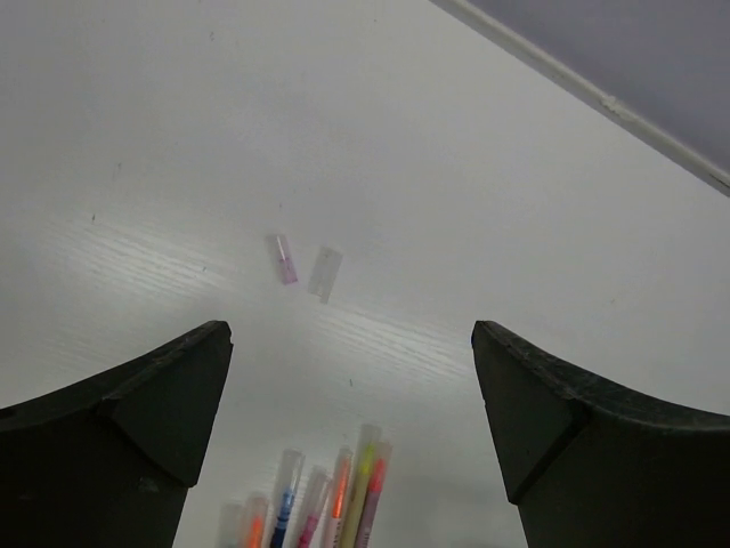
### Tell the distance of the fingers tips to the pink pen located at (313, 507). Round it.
10 inches away.

